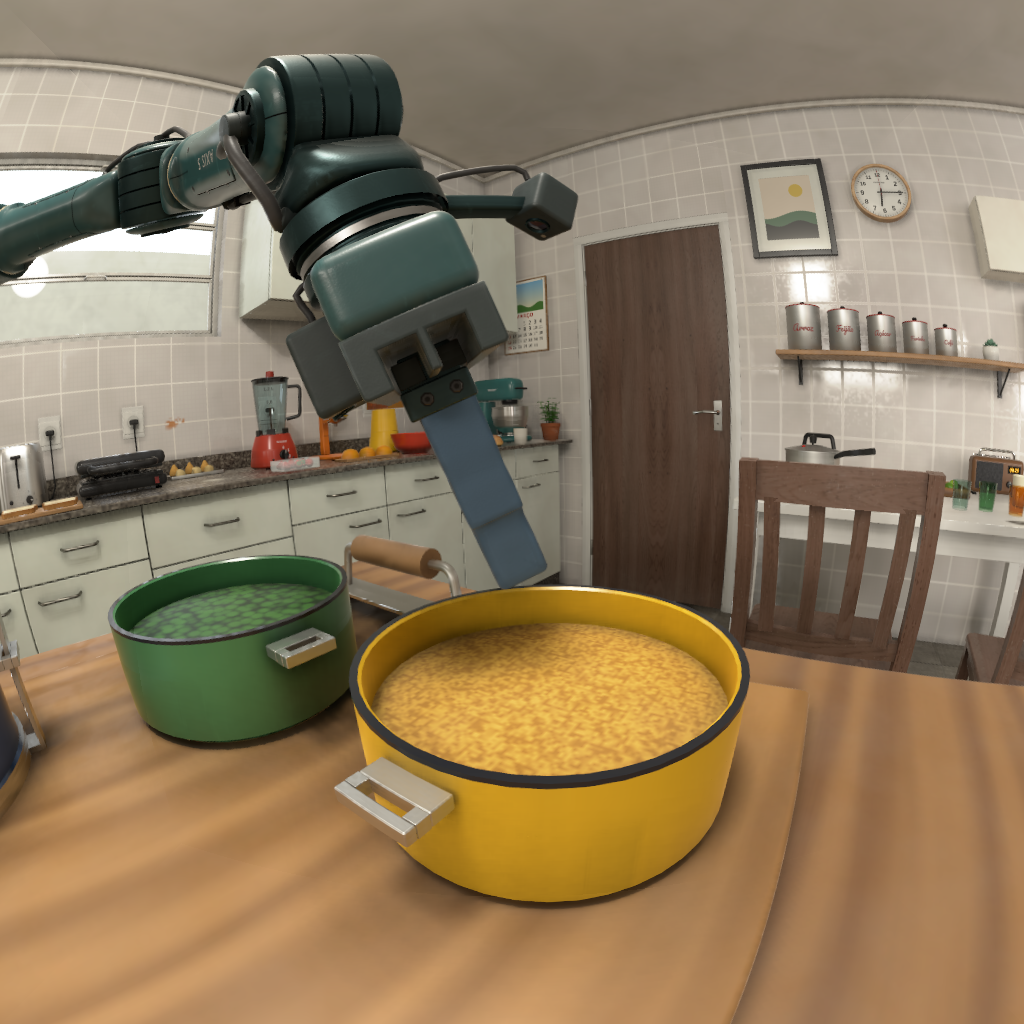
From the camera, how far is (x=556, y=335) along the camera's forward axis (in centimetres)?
267.9

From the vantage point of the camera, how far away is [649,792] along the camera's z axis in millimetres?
96

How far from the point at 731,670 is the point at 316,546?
5.148 ft

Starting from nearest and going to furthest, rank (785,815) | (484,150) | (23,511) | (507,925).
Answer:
1. (507,925)
2. (785,815)
3. (23,511)
4. (484,150)

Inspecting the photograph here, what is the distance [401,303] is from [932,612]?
2590 mm

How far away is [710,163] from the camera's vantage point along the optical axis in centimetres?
192.3

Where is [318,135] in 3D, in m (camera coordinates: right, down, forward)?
(-0.073, -0.142, 0.137)

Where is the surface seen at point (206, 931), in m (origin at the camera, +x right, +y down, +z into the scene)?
(-0.084, 0.115, 0.080)

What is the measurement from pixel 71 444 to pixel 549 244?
2.60 meters

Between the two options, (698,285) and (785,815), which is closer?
(785,815)

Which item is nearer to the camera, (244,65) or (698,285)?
(244,65)

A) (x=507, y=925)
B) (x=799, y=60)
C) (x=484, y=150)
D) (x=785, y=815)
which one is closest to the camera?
(x=507, y=925)

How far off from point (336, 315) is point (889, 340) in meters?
2.24

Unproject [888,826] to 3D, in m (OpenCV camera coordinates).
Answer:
(0.134, 0.112, 0.112)

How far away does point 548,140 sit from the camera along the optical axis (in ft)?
7.38

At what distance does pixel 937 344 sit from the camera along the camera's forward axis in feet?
4.65

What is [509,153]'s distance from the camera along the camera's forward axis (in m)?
2.40

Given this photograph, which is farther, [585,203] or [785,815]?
[585,203]

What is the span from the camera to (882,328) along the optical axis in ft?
5.02

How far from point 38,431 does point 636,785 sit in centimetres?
198.0

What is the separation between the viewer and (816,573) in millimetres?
809

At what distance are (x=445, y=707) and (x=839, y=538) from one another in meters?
1.46

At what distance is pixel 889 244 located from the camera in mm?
1515
